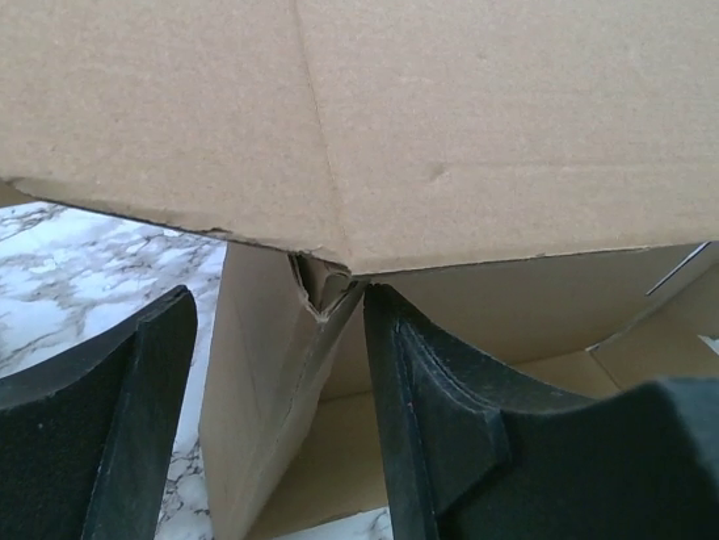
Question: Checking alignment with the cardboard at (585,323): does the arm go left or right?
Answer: right

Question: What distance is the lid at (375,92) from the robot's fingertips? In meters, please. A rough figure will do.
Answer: about 0.07 metres

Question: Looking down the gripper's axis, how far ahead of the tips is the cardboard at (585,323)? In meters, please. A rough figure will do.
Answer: about 0.07 metres

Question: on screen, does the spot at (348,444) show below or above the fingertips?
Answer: below

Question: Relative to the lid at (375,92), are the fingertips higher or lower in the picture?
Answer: lower

